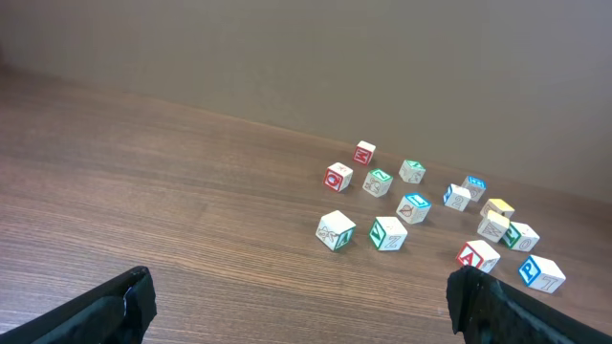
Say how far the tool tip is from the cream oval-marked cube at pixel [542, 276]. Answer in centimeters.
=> 40.1 cm away.
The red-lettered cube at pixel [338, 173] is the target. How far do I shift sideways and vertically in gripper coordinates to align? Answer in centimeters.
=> The sideways and vertical offset from the gripper's axis to the red-lettered cube at pixel [338, 173] is 4.6 cm right and 12.8 cm down.
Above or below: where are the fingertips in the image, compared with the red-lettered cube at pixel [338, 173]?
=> In the image, the fingertips are below the red-lettered cube at pixel [338, 173].
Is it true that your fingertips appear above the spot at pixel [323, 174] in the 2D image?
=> No.
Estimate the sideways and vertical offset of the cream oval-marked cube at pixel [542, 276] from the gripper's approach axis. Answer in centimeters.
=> Move the gripper 28.1 cm right and 20.0 cm down.
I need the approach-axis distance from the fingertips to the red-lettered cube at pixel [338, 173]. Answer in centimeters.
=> 33.5 cm more.
